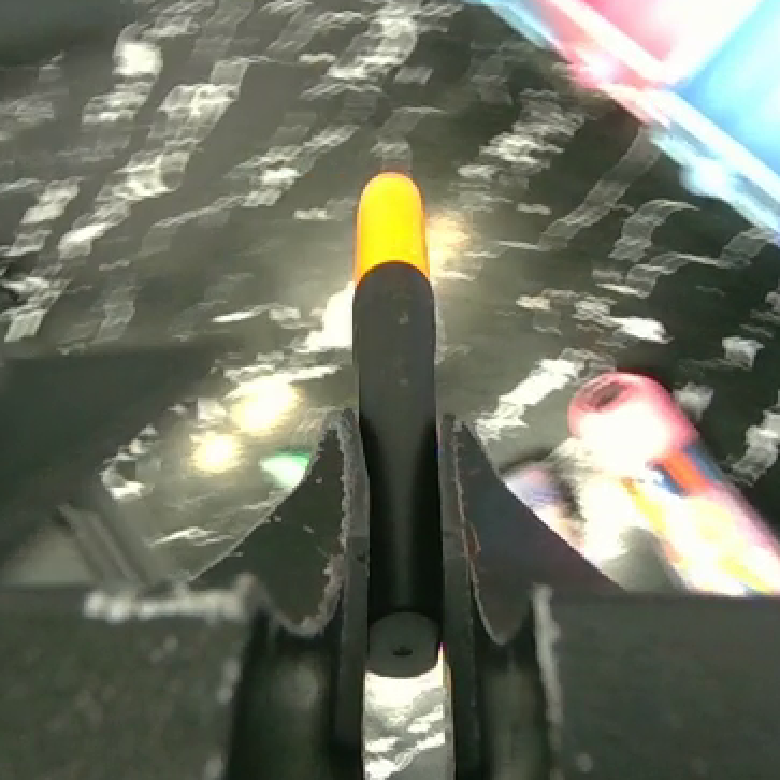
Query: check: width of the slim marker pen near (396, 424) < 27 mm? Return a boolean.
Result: true
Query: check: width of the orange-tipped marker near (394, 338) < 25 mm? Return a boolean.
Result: true
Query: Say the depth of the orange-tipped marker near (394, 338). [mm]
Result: approx. 152 mm
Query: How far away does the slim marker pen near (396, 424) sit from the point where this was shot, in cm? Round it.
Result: approx. 14 cm
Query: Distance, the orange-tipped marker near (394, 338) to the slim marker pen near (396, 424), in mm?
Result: approx. 21 mm
